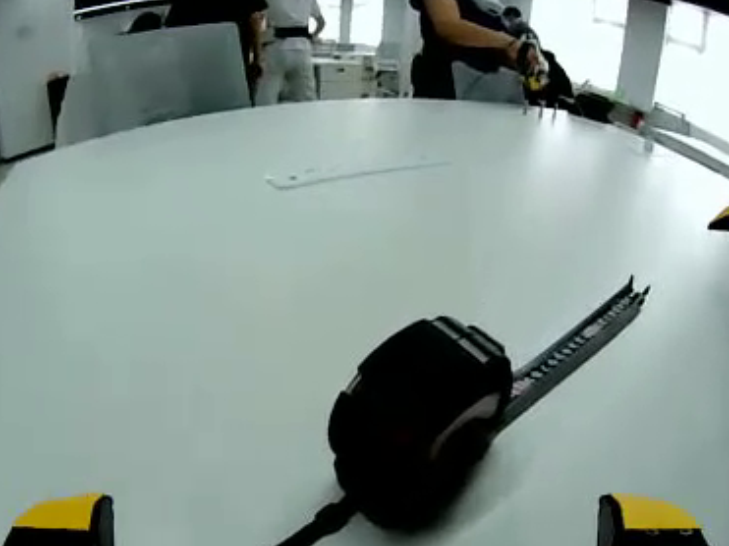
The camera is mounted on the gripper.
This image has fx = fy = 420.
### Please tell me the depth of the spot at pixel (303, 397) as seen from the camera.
24 cm.

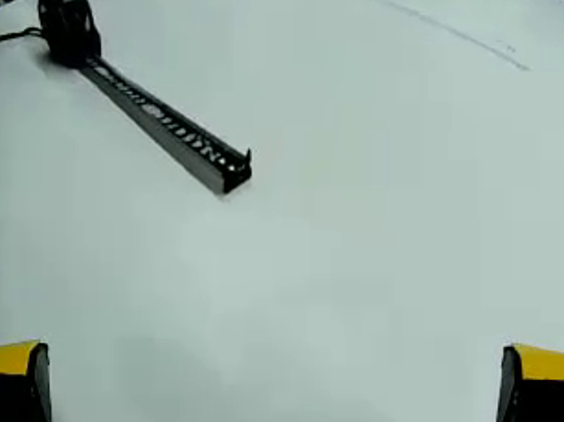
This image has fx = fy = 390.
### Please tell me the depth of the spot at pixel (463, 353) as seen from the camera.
20 cm.

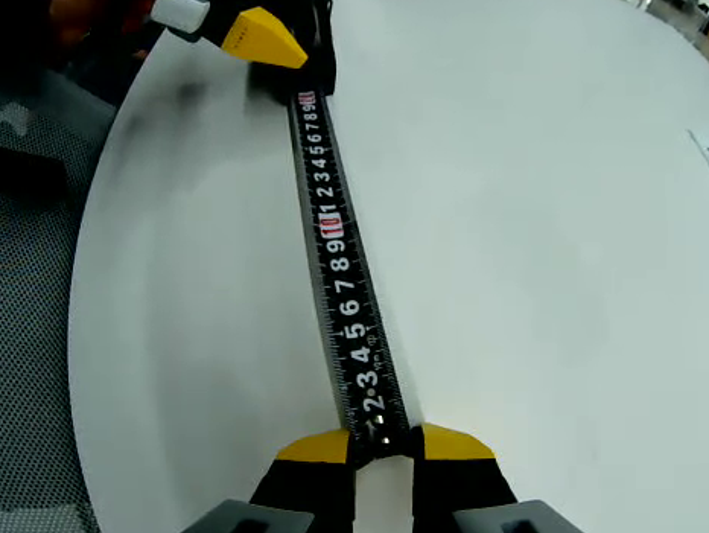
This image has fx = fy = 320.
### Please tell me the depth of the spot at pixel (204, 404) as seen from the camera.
14 cm.

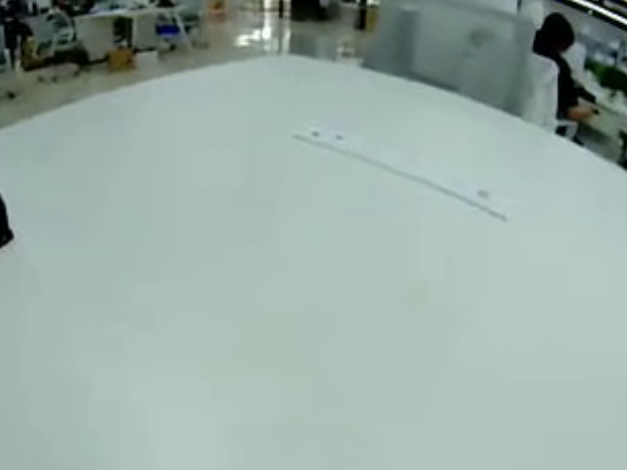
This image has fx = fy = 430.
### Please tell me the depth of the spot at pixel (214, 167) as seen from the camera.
45 cm.

